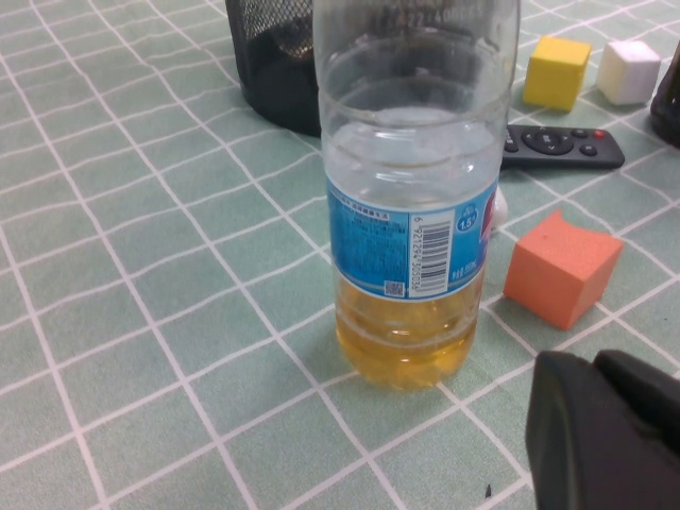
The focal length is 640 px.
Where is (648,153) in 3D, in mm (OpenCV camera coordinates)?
(194, -69, 402)

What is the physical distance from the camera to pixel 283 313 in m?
0.32

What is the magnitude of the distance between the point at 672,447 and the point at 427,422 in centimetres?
19.5

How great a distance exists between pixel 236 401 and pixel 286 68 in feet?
0.77

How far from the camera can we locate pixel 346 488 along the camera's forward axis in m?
0.25

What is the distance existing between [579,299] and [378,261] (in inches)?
4.41

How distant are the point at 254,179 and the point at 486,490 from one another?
0.23 meters

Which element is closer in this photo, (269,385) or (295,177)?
(269,385)

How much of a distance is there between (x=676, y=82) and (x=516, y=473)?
0.28 meters

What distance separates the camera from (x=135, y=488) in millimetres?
253

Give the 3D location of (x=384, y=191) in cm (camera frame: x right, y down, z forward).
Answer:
(1.5, -2.3, 20.5)

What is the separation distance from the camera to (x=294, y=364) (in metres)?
0.29

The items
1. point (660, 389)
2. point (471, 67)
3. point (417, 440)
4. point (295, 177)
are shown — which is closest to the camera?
point (660, 389)

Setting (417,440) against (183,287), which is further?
(183,287)

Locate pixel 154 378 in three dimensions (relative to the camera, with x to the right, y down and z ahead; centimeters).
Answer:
(-8.1, 5.2, 29.0)

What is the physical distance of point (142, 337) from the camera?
307 mm

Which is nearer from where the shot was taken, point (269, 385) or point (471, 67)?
point (471, 67)

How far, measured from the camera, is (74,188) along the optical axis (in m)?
0.39

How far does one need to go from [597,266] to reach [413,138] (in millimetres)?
136

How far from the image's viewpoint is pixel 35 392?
0.29 metres

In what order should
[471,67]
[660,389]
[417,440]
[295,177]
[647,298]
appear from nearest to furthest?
[660,389] → [471,67] → [417,440] → [647,298] → [295,177]

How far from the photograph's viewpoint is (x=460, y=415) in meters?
0.27

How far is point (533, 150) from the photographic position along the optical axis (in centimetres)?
38.7
